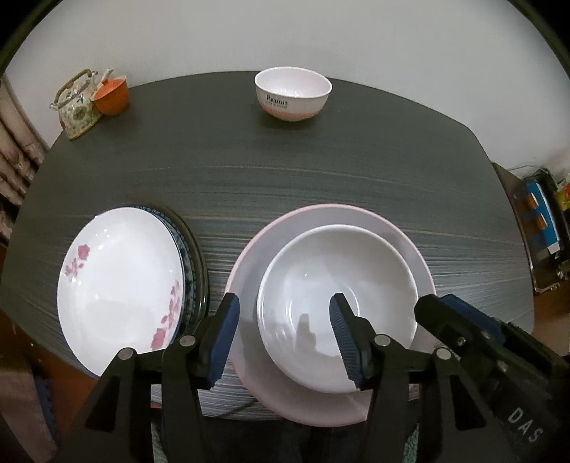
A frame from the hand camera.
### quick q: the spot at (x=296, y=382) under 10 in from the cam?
yes

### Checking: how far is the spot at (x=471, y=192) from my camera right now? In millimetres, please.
Estimated at 304 mm.

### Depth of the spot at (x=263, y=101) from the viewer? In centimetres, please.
The spot at (x=263, y=101) sits about 25.9 cm away.

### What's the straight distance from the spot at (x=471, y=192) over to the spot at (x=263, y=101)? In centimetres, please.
~40.3 cm

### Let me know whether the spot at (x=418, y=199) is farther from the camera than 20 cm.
yes

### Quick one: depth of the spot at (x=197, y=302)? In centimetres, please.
The camera is 16.9 cm from the spot at (x=197, y=302).

